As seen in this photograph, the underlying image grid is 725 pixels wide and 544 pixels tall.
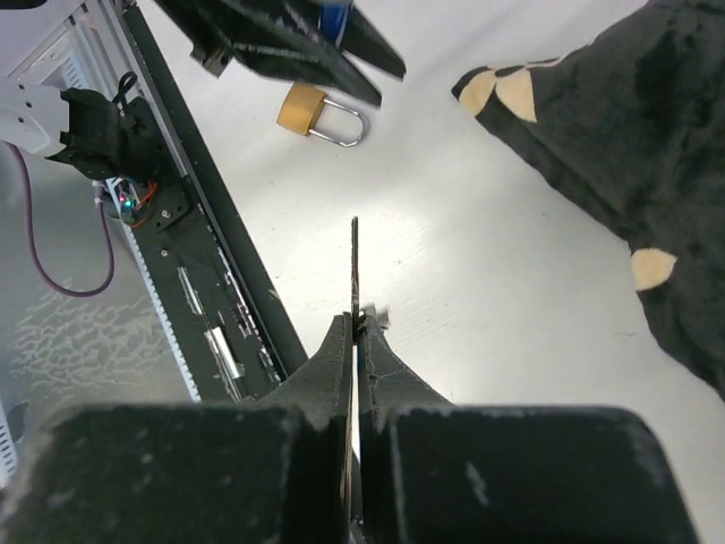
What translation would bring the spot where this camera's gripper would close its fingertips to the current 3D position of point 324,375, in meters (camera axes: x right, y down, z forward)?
(-0.006, 0.004, -0.058)

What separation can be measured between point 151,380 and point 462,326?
1.375 ft

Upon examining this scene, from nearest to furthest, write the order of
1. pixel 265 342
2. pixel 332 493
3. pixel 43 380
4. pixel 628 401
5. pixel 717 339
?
pixel 332 493
pixel 717 339
pixel 628 401
pixel 265 342
pixel 43 380

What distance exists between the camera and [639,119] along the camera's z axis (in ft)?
1.02

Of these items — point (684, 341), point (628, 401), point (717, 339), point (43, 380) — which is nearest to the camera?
point (717, 339)

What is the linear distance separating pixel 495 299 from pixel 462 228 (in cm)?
8.3

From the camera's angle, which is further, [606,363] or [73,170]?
[73,170]

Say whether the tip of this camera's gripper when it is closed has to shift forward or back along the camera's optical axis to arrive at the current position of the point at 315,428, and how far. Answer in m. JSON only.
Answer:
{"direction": "back", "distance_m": 0.108}

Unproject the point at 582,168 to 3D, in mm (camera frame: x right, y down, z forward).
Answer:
(189, -90, 376)

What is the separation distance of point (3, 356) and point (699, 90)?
91.8cm

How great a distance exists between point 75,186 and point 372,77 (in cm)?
48.0

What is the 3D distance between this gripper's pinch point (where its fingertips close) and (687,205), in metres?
0.28

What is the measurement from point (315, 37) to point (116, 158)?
0.41 metres

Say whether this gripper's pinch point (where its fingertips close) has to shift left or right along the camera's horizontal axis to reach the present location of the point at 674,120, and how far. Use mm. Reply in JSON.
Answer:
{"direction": "right", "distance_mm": 209}

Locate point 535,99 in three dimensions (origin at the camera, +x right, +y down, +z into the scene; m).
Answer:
(0.150, -0.151, 0.381)

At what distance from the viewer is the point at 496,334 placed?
1.495 feet

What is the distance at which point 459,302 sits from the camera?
0.47 m

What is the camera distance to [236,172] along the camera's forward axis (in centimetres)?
57.5

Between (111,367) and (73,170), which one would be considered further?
(73,170)

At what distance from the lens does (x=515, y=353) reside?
1.471ft

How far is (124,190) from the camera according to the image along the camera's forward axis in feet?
2.05

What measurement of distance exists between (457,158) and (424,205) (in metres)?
0.06

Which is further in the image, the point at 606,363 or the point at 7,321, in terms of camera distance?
the point at 7,321

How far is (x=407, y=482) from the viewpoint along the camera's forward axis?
0.116 ft

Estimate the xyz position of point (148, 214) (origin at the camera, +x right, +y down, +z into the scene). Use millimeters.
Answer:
(-292, -80, 603)

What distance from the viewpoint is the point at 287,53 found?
0.700 ft

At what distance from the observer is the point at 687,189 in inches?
11.65
